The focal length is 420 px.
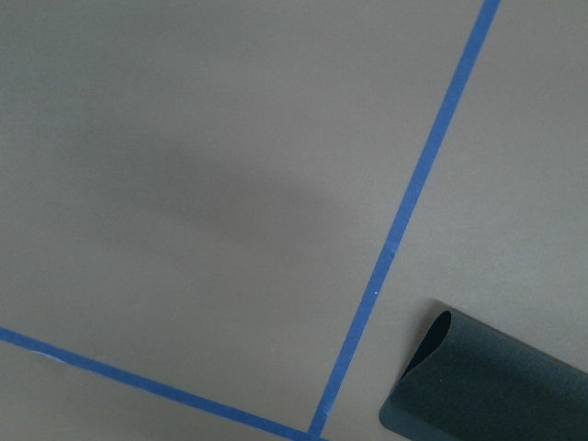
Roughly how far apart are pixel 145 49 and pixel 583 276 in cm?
34.0

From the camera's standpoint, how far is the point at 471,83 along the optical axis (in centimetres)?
27.7

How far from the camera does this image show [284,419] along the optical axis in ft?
1.08

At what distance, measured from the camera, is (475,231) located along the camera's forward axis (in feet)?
0.97

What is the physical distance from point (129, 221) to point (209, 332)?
0.10m

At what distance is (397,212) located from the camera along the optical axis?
0.29 metres

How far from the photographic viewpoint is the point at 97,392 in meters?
0.33

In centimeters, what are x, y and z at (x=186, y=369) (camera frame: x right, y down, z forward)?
(-8.3, 11.6, 32.5)

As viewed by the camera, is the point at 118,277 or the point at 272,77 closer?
the point at 272,77

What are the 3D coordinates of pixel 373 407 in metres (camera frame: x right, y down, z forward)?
(0.060, 0.144, 0.323)

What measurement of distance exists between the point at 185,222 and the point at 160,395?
0.14m

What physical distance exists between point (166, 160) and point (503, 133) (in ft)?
0.75

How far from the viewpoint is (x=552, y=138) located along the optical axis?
11.06 inches

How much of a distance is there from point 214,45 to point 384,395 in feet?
0.92

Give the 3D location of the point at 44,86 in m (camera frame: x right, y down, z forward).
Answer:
(-0.172, -0.091, 0.290)

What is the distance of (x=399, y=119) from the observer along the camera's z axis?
28.4 cm

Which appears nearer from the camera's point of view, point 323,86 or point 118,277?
point 323,86

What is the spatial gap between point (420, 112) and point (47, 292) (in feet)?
0.99

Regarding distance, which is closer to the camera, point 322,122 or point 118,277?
point 322,122

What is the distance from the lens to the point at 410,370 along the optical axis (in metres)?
0.31

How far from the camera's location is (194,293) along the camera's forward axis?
314 mm

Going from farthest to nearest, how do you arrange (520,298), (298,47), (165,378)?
(165,378) > (520,298) > (298,47)

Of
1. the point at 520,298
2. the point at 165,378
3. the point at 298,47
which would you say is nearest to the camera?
the point at 298,47
